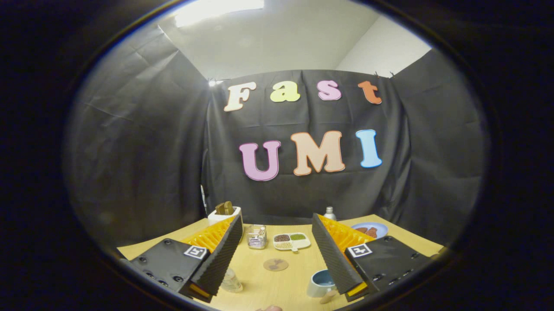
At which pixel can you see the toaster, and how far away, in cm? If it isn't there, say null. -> (224, 212), 56.6 centimeters
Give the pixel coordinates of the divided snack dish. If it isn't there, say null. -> (291, 241)
